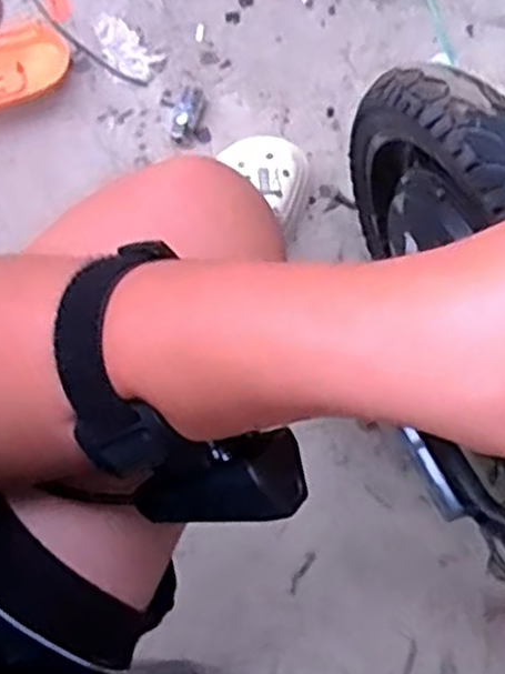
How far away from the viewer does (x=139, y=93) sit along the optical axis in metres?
1.002

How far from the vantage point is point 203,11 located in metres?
1.024

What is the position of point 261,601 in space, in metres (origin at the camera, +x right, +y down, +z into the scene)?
(0.010, 0.281, 0.880)

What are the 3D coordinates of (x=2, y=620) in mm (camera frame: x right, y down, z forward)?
(-119, 135, 396)

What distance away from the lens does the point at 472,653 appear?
866mm

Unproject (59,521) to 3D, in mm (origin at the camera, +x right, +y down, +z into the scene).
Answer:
(-92, 87, 393)

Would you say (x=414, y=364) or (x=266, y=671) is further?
(x=266, y=671)

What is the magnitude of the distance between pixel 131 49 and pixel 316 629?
27.98 inches

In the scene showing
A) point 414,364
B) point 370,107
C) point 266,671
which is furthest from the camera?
point 266,671

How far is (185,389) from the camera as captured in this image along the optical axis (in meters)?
0.270

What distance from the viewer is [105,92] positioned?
3.292 ft

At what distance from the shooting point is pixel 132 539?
42.5 cm

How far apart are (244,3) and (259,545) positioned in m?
0.660

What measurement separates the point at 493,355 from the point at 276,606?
2.341 feet

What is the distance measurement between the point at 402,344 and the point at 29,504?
22.0cm

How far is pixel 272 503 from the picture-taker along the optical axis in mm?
320

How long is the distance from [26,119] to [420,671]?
77.8 cm

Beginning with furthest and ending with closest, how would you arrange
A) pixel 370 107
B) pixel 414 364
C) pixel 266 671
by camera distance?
pixel 266 671, pixel 370 107, pixel 414 364

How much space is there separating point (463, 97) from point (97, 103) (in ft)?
1.841

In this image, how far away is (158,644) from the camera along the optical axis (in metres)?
0.875

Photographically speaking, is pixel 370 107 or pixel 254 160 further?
pixel 254 160

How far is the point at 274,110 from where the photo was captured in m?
0.995
